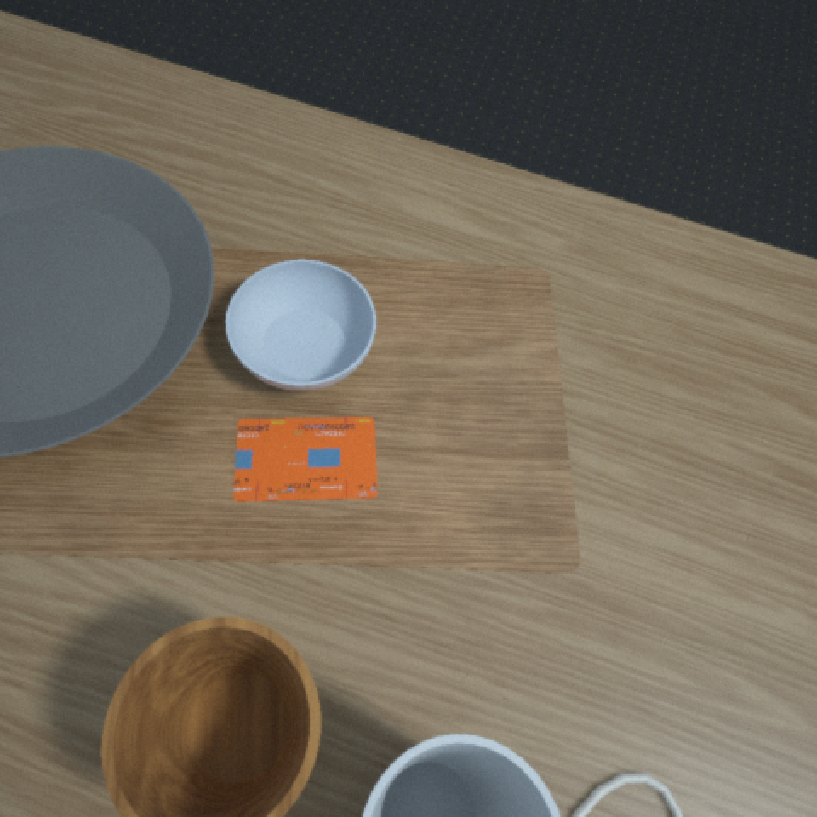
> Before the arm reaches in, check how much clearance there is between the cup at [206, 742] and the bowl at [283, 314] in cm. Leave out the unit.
14.7
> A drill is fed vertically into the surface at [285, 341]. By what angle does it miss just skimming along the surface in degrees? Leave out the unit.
90
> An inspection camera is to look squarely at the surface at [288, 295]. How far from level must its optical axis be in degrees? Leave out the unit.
46
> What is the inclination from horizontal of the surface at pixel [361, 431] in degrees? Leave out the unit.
0
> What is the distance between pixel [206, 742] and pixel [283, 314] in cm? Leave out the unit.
26.0
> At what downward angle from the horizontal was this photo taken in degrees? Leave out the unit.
64
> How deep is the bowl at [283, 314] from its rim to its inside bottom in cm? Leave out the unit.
2.8
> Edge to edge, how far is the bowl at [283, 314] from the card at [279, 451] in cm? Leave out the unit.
1.8
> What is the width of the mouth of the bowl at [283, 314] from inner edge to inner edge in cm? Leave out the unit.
9.0
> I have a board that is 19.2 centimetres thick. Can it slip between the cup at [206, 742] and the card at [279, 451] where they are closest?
nope
